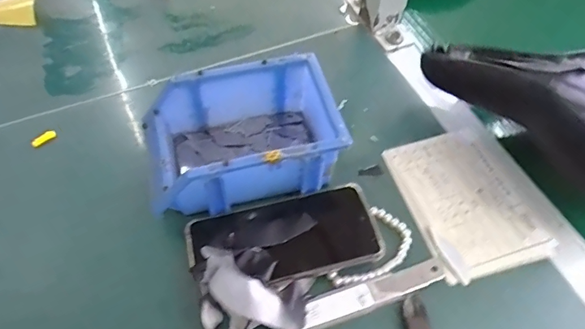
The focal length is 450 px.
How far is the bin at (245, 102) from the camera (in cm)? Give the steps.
Opposite edges: (150, 159), (343, 120)
Real size ≈ 18.8 cm
Size in the image = √((343 − 150)² + (159 − 120)²) = 197 px
Distance from the camera = focal length × real size ÷ size in the image = 450 × 18.8 ÷ 197 = 42.9 cm
